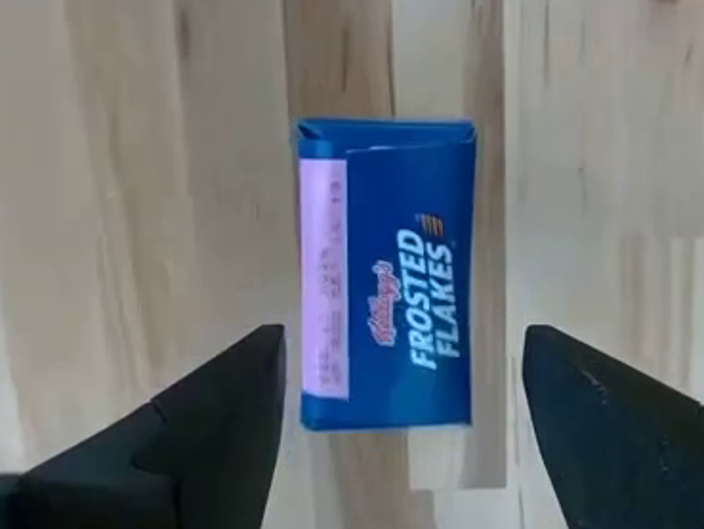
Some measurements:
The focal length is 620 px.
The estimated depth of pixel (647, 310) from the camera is 265 millimetres.
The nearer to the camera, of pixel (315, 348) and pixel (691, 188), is pixel (315, 348).
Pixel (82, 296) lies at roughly 274 millimetres from the camera.
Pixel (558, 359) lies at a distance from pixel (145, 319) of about 217 millimetres.
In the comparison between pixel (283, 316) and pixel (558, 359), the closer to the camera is pixel (558, 359).
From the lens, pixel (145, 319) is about 275 millimetres away.
